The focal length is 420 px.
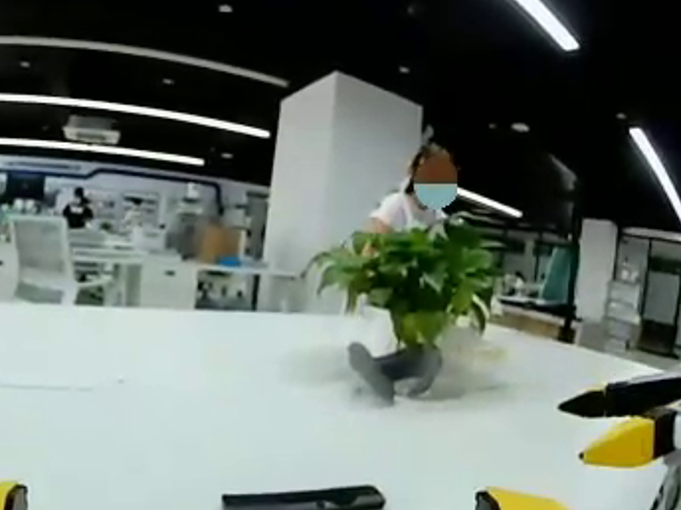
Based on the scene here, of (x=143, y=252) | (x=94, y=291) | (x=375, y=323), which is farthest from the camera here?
(x=143, y=252)

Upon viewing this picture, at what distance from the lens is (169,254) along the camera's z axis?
9.931 ft

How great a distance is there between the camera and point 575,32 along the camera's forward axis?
1.730 m

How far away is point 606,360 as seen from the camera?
1188 millimetres

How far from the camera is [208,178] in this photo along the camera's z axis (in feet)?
16.300

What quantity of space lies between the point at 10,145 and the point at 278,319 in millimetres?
4861

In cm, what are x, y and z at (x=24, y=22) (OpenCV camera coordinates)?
(-221.9, -184.1, 210.2)

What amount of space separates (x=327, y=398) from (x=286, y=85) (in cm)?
352.9

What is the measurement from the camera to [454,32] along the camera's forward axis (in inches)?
93.88

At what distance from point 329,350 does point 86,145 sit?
4.651m

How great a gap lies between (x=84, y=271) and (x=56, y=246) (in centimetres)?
116.6

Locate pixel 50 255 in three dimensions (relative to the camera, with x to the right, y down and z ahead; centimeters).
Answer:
(-142.3, -1.6, 171.5)

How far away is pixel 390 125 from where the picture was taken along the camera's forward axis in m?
3.436

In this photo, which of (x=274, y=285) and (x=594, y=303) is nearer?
(x=274, y=285)

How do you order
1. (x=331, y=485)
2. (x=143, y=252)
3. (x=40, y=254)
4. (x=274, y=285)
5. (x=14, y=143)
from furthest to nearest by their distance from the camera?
(x=14, y=143)
(x=274, y=285)
(x=143, y=252)
(x=40, y=254)
(x=331, y=485)

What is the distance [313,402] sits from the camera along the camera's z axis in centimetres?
60.3

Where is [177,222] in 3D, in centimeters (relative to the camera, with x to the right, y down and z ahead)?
(-135.0, -28.5, 329.8)

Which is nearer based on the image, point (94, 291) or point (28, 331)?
point (28, 331)

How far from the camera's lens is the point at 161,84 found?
3.657 metres

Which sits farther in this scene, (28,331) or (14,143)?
(14,143)

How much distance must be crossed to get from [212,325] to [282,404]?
49.0cm

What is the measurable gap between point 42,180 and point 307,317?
14.885 feet

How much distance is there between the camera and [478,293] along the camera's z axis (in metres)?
0.798
